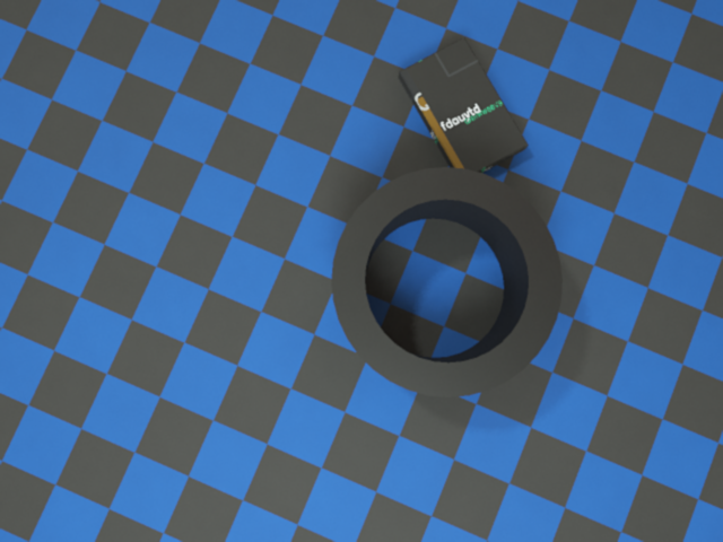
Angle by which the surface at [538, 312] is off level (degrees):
0 deg
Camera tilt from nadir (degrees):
6 deg
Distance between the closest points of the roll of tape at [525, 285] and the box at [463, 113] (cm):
0.5 centimeters
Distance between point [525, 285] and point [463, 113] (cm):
10.4 centimeters
